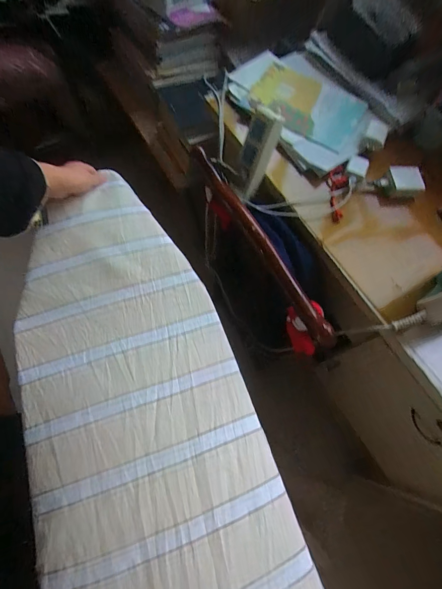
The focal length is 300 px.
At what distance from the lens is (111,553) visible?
34.0 centimetres

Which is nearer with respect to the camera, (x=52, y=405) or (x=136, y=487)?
(x=136, y=487)

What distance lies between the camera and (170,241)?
0.540 m

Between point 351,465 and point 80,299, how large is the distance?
3.446 ft

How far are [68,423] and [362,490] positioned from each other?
1.010 meters

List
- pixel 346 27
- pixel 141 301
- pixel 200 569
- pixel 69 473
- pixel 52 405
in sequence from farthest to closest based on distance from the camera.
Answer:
pixel 346 27 > pixel 141 301 > pixel 52 405 > pixel 69 473 > pixel 200 569

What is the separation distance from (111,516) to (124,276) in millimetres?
332

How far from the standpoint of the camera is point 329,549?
991mm

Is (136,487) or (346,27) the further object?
(346,27)

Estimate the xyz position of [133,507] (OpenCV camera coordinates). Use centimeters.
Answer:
(-10.4, 25.4, 35.8)

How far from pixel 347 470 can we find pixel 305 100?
44.43 inches

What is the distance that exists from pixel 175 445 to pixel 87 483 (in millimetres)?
114

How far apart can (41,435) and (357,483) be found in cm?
103.0

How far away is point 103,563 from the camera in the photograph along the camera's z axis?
0.336m

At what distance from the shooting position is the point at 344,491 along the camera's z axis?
40.05 inches

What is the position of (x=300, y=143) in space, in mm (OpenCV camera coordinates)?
(147, -280, 555)

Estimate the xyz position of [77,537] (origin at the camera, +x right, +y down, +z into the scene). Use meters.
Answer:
(-0.167, 0.282, 0.347)

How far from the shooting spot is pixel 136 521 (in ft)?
1.157

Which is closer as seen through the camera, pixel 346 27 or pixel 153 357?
pixel 153 357

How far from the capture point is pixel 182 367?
437mm

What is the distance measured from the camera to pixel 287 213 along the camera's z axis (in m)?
0.540

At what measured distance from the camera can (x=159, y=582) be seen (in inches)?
13.00

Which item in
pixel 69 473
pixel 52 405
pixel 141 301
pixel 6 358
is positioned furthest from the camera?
pixel 6 358
